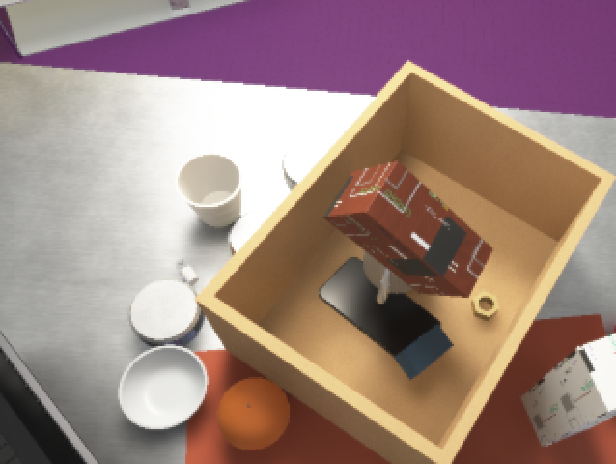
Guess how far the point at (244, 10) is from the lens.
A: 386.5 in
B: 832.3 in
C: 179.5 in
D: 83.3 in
D
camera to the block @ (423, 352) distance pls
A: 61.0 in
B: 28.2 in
B
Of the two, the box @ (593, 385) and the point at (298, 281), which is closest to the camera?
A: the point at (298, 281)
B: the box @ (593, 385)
B
